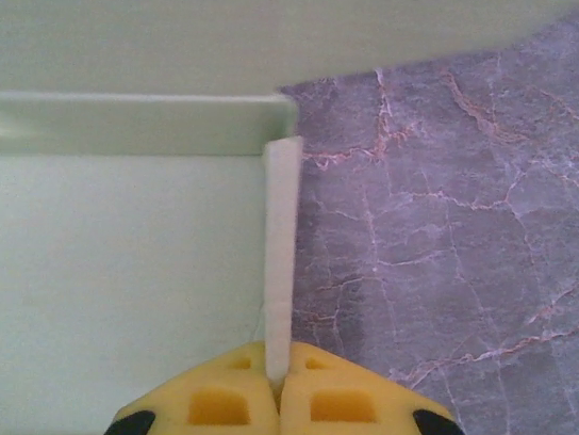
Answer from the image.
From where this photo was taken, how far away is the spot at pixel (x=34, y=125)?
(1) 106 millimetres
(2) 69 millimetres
1
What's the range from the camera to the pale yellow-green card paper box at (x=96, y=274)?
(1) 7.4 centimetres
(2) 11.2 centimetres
2
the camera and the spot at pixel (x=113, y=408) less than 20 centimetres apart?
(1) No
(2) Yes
2
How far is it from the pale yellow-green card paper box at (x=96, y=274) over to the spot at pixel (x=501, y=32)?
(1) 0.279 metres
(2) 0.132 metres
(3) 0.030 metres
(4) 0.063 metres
2
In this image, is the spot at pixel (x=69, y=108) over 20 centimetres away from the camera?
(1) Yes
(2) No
2
